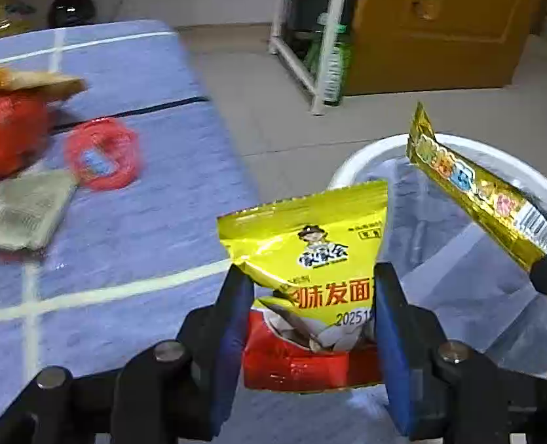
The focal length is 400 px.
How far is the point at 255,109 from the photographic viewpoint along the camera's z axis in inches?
42.14

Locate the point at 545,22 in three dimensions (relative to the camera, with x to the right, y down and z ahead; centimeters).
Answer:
(190.0, -135.0, 208.6)

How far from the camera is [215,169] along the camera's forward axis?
0.26 m

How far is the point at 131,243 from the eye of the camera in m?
0.21

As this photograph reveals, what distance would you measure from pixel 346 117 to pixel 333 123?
0.182 ft

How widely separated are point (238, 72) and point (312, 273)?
3.951 feet

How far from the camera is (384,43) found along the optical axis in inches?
41.71

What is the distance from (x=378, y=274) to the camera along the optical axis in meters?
0.11

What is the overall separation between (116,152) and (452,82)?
1334 mm

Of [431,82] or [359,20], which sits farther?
[431,82]

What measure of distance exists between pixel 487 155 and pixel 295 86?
3.034 ft

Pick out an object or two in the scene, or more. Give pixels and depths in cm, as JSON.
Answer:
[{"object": "red lid", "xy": [102, 156], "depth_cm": 22.3}, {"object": "bin", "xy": [361, 166], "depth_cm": 30.2}, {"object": "blue table", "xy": [132, 244], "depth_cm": 21.1}, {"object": "gold wrapper", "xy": [485, 205], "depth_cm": 16.8}]

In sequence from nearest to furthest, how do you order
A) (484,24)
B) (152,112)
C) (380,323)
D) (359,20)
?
(380,323) → (152,112) → (359,20) → (484,24)

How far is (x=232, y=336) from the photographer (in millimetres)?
95

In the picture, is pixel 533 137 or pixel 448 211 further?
pixel 533 137

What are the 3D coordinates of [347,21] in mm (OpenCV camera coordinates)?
(203, -560, 1014)

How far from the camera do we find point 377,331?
0.11 meters

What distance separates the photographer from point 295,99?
1.12 meters
